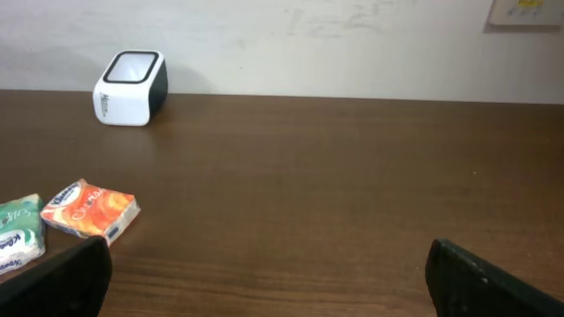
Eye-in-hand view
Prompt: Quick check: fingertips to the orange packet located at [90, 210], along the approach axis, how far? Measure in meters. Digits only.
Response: 0.179

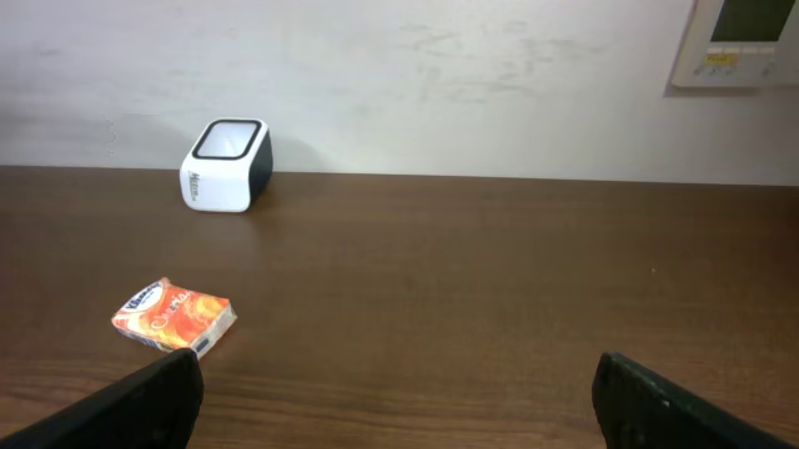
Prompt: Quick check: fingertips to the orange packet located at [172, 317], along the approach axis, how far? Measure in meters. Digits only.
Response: 0.179

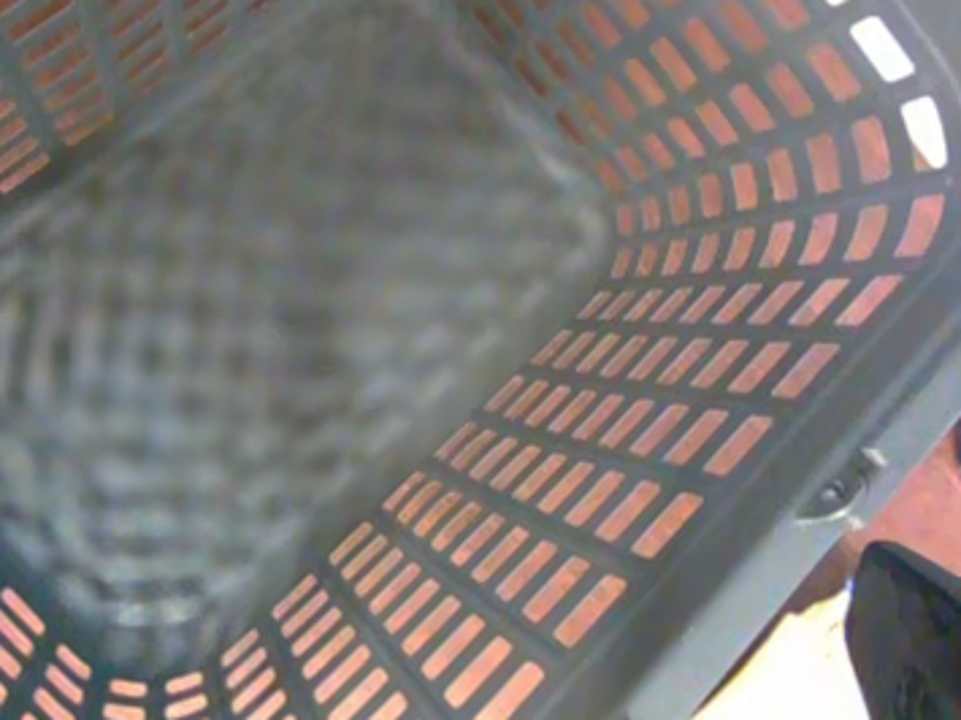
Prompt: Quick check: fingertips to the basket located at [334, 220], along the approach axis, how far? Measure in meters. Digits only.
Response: 0.365

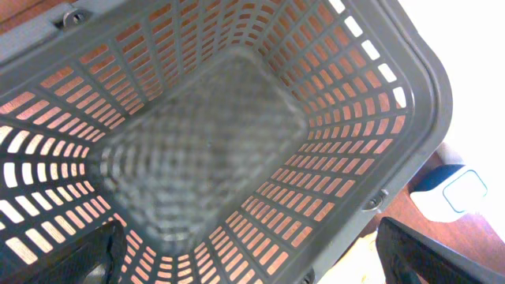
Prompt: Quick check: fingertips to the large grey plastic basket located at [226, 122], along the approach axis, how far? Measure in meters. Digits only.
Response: 0.363

